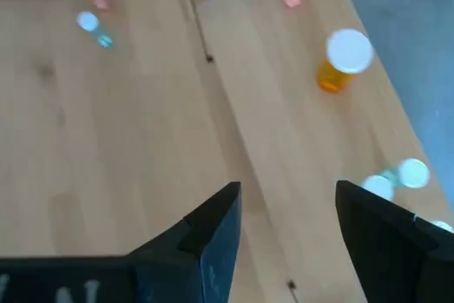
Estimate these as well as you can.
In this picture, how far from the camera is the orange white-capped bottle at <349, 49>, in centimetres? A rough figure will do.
27 centimetres
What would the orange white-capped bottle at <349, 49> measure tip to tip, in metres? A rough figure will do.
0.07 metres
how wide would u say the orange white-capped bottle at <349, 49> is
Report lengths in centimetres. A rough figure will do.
4 centimetres
